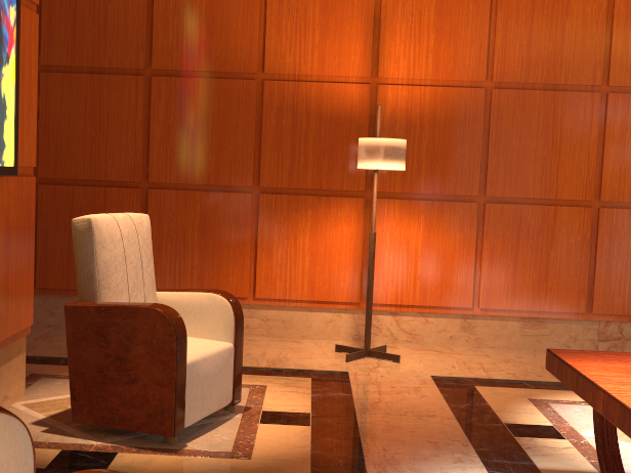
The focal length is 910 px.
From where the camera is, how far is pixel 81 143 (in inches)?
254

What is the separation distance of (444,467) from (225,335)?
125cm

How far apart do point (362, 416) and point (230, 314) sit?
32.8 inches

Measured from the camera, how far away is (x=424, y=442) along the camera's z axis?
4.12 m

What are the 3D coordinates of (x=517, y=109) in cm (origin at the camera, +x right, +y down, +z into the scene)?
(141, -89, 644)

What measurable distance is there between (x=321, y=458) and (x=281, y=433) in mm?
380

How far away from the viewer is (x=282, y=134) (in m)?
6.44

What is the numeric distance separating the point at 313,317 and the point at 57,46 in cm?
267

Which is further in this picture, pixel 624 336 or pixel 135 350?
pixel 624 336

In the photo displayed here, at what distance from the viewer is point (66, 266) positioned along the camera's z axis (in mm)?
6500

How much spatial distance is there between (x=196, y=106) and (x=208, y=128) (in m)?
0.17

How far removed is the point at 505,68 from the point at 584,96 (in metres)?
0.58

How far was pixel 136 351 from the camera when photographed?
3868mm

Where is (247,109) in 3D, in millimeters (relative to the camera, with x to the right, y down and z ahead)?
(-484, -903, 6431)

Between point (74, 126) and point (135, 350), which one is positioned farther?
point (74, 126)

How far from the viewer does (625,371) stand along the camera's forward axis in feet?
10.8

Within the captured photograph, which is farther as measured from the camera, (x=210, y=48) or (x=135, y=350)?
(x=210, y=48)

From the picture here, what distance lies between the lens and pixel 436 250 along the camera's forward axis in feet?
21.3

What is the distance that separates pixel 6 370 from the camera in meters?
4.29

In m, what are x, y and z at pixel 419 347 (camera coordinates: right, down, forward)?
(0.74, 0.79, 6.48)

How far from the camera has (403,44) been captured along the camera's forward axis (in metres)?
6.41
